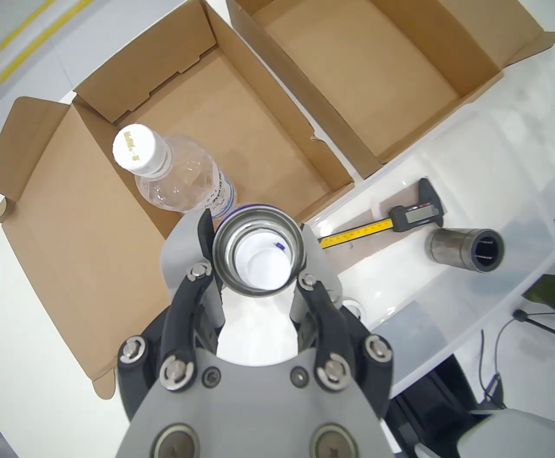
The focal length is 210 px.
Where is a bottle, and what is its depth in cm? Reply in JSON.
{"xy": [176, 175], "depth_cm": 16.0}
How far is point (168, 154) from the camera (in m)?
0.14
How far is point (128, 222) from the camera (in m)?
0.25
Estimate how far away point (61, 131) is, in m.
0.26
